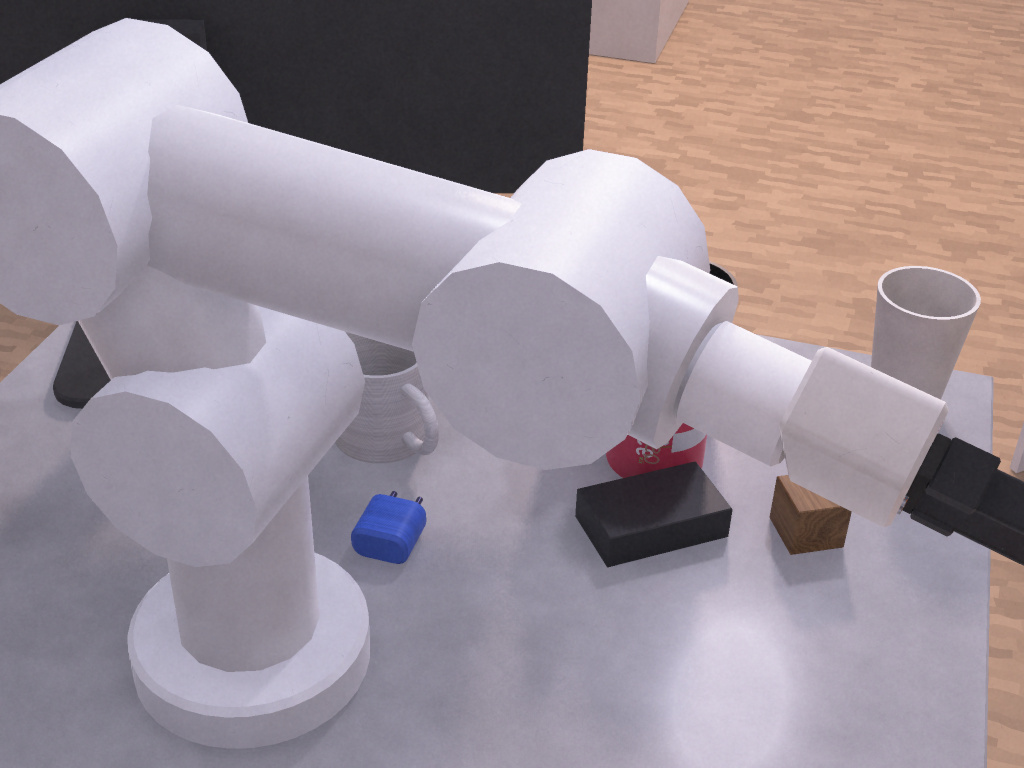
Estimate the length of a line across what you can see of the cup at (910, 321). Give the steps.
Actual size ≈ 6.8 cm
Edges: (876, 307), (963, 343)
Apparent size = √((963 - 876)² + (343 - 307)²) = 94 px
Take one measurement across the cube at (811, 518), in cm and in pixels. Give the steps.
Actual size ≈ 5.3 cm
Edges: (771, 511), (848, 525)
Apparent size = √((848 - 771)² + (525 - 511)²) = 78 px
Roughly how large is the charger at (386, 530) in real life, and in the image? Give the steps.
Actual size ≈ 4.6 cm
Edges: (372, 558), (404, 499)
Apparent size = √((404 - 372)² + (558 - 499)²) = 67 px
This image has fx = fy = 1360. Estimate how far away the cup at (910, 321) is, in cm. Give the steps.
Distance from the camera = focal length · actual size / apparent size = 1360 · 6.8 / 94 = 98.4 cm
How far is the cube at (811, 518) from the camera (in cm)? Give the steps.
Distance from the camera = focal length · actual size / apparent size = 1360 · 5.3 / 78 = 92.4 cm
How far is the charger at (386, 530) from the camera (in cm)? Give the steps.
Distance from the camera = focal length · actual size / apparent size = 1360 · 4.6 / 67 = 93.4 cm
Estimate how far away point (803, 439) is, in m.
0.543
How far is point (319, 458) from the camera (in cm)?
74.1
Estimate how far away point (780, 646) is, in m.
0.865
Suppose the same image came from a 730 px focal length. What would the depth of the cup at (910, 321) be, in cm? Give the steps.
Distance from the camera = focal length · actual size / apparent size = 730 · 6.8 / 94 = 52.8 cm
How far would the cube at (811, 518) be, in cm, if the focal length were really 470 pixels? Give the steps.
Distance from the camera = focal length · actual size / apparent size = 470 · 5.3 / 78 = 31.9 cm
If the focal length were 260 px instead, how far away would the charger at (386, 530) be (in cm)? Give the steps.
Distance from the camera = focal length · actual size / apparent size = 260 · 4.6 / 67 = 17.9 cm
